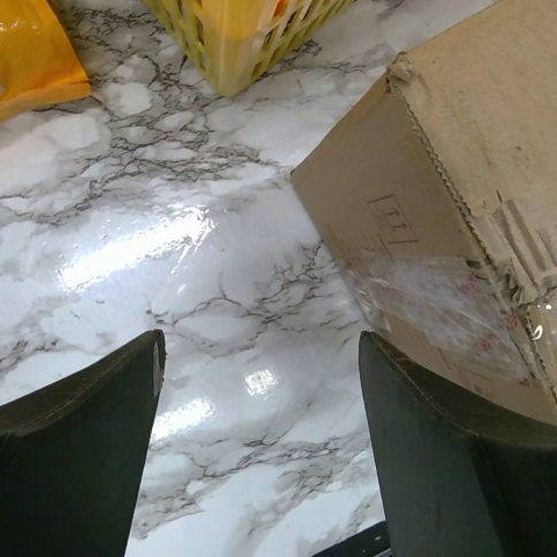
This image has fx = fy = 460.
Which horizontal direction in the frame leads the yellow basket at (233, 40) to the box at (476, 197)?
Answer: Right
Vertical direction only, in the image: which way is the yellow basket at (233, 40) from the box at (476, 197), up or down?
Answer: Up
i'm wondering: would 0.073 metres forward leave the fingertips short of the box at (476, 197)? True or false?
Answer: False
